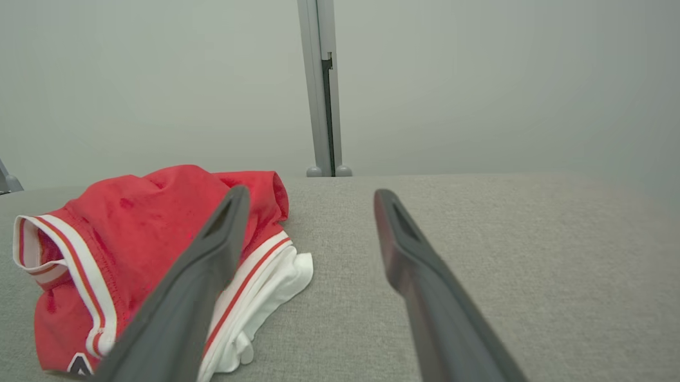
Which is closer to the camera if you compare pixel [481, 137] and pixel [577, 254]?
pixel [577, 254]

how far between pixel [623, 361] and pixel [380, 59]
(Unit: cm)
56.6

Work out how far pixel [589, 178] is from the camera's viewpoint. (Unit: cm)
42.5

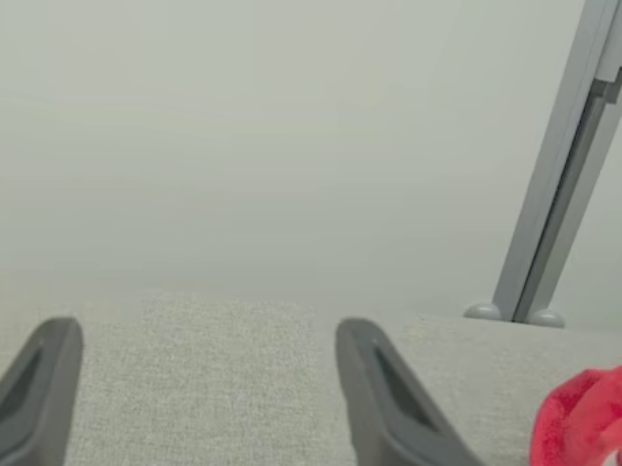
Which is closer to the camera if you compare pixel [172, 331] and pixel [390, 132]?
pixel [172, 331]

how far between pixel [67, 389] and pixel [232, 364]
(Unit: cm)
26.9

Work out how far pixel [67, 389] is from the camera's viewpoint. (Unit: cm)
8.7

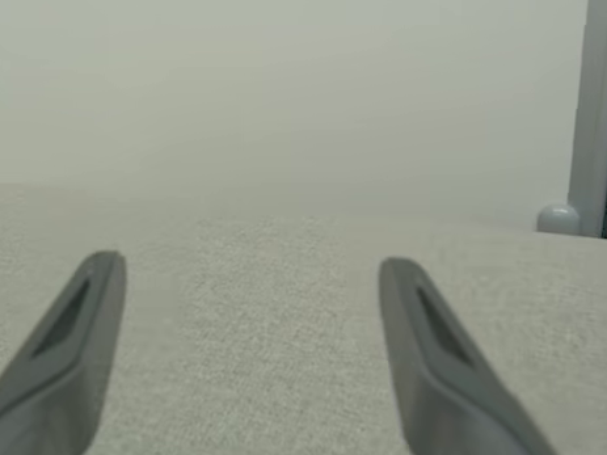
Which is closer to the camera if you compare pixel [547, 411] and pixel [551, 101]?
pixel [547, 411]

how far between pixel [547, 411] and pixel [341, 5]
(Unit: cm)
49.6

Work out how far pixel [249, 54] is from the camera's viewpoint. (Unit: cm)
71.5

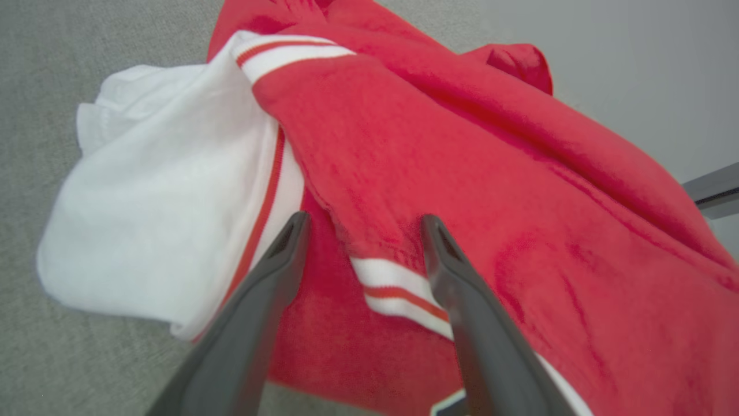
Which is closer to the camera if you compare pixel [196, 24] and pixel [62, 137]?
pixel [62, 137]

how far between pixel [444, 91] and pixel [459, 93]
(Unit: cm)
0.8

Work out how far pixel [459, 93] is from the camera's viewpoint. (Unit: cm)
15.1

